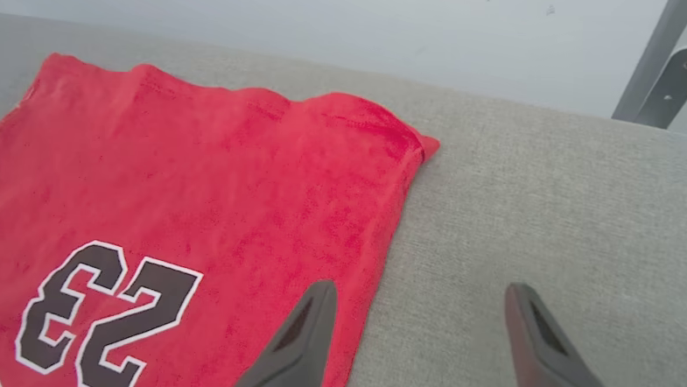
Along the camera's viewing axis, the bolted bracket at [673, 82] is 457 mm out.
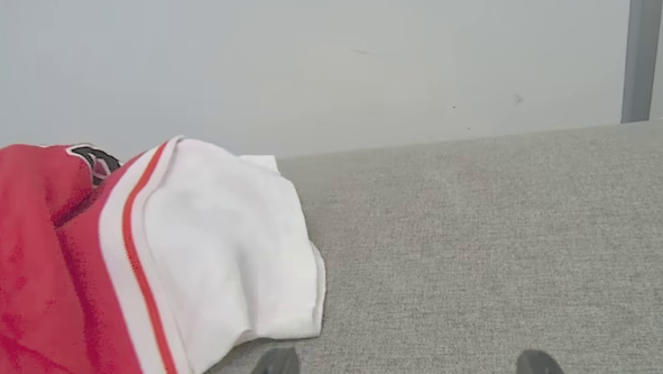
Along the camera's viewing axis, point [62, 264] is 206 mm out.
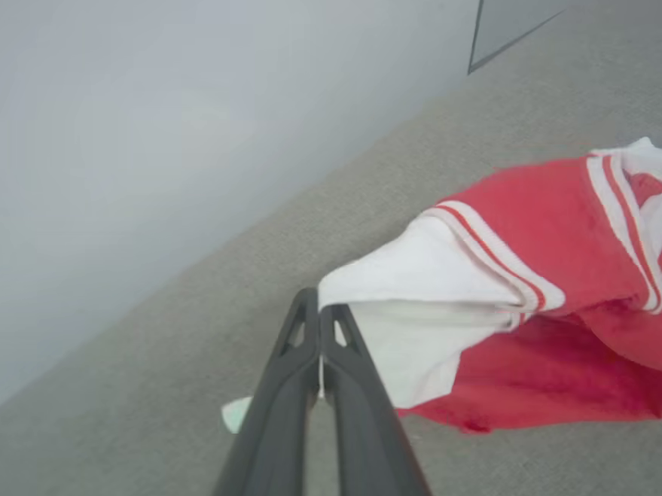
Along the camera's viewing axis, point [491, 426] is 220 mm out.
